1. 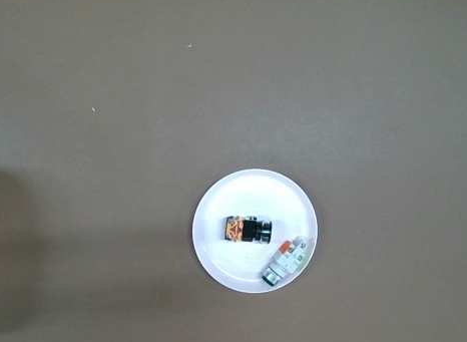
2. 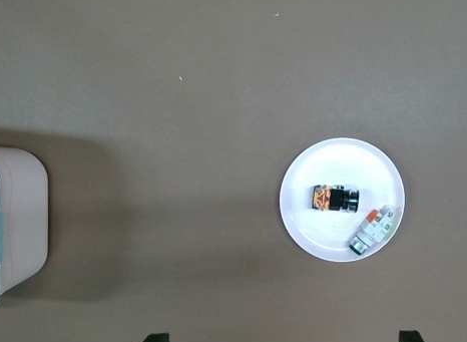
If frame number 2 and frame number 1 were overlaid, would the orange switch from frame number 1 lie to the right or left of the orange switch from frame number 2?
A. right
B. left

B

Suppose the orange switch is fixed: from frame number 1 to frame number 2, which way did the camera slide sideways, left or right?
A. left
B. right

A

